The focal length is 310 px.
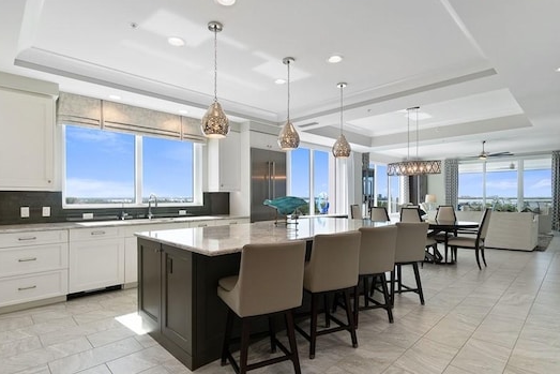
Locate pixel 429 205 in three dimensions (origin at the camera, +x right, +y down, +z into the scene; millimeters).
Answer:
(4725, 587, 9570)

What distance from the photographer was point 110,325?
9.71 ft

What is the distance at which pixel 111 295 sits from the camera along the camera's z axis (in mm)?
3913

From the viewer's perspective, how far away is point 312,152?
25.7 feet

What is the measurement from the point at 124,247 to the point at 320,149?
17.3ft

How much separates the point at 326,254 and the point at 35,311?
10.7ft

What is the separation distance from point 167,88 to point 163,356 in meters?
3.37

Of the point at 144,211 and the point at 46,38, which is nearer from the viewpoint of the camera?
the point at 46,38

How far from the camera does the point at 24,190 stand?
3.65m

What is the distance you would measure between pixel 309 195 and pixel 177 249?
18.4 ft

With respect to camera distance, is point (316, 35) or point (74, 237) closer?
point (316, 35)

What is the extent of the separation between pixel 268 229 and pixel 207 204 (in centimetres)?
296

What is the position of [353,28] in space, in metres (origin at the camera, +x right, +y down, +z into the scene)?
(0.67, -1.43, 2.83)

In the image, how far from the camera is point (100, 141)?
15.2 ft

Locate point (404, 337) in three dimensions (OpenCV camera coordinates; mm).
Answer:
(1102, 1331, 2647)

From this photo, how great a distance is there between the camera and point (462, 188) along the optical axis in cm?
1184

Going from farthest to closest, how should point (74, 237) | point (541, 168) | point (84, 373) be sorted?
1. point (541, 168)
2. point (74, 237)
3. point (84, 373)

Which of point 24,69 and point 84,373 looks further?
point 24,69

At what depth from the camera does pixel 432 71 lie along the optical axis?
3770 mm

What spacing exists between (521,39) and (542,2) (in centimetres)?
57

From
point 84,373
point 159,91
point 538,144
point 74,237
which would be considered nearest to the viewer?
point 84,373

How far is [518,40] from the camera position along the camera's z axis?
8.75ft

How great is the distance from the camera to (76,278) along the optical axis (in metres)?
3.70
